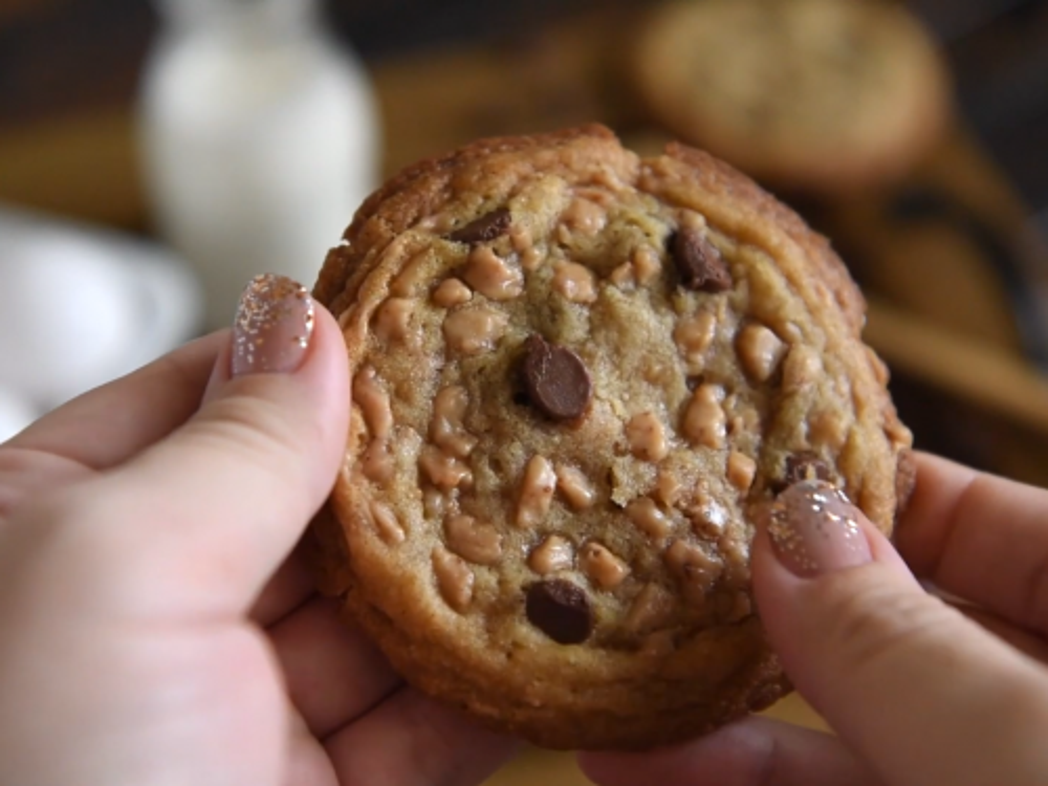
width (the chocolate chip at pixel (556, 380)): 0.9cm
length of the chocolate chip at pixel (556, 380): 1.3cm
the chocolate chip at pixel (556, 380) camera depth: 23.9cm
